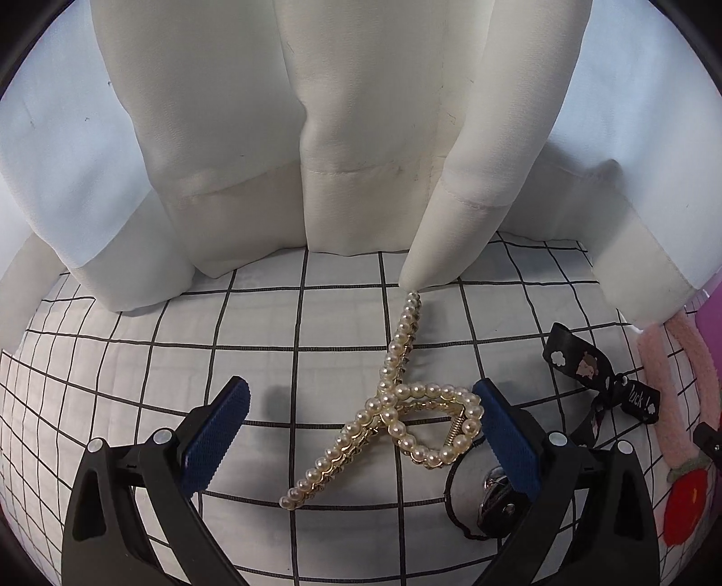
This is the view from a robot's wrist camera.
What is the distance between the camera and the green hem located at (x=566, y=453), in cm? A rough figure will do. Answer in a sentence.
I can't find the green hem in this picture.
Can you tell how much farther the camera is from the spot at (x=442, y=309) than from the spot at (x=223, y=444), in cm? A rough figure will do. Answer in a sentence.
In this image, the spot at (x=442, y=309) is behind the spot at (x=223, y=444) by roughly 7 cm.
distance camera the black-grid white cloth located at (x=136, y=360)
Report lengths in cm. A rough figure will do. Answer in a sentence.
The camera's distance to the black-grid white cloth located at (x=136, y=360) comes out to 13 cm.
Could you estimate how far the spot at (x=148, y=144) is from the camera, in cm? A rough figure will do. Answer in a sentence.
Relative to the camera, the spot at (x=148, y=144) sits at a depth of 8 cm.
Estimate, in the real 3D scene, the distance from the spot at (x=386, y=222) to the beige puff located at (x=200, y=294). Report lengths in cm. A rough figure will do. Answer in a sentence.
I can't tell, because I don't see any beige puff.
